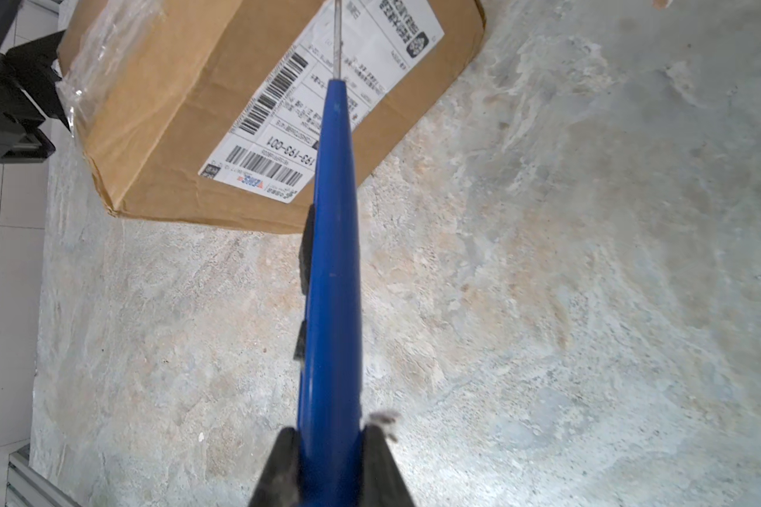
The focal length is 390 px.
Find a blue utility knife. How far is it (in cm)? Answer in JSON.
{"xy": [331, 242], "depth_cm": 9.9}
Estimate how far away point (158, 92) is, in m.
0.17
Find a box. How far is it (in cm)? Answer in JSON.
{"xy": [267, 29], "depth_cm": 15.9}
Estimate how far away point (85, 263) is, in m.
0.55
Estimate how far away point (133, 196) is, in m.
0.18
